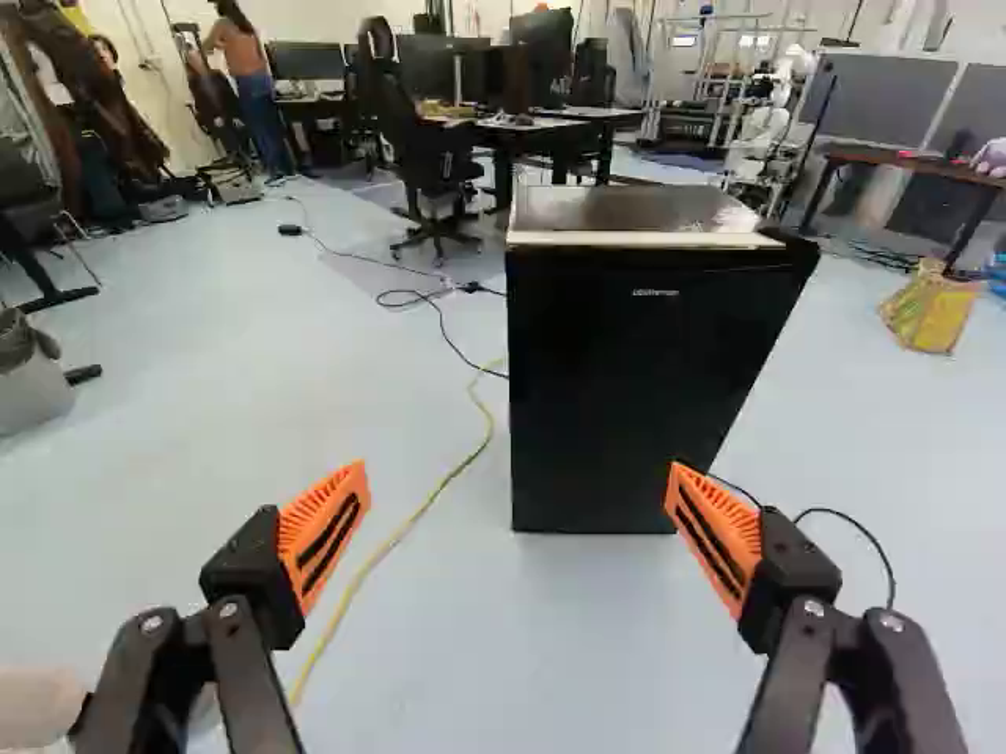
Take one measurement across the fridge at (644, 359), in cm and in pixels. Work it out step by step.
True size ≈ 44.7 cm
Opposite edges: (508, 354), (764, 364)
Apparent size = √((764 − 508)² + (364 − 354)²) = 256 px
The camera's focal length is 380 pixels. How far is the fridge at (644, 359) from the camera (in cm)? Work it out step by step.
Depth = focal length × true size ÷ apparent size = 380 × 44.7 ÷ 256 = 66.4 cm
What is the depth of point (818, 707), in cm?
8.1
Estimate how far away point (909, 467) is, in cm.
122.0
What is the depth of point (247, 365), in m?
1.676
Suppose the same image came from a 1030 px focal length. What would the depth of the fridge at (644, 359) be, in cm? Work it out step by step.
Depth = focal length × true size ÷ apparent size = 1030 × 44.7 ÷ 256 = 179.8 cm
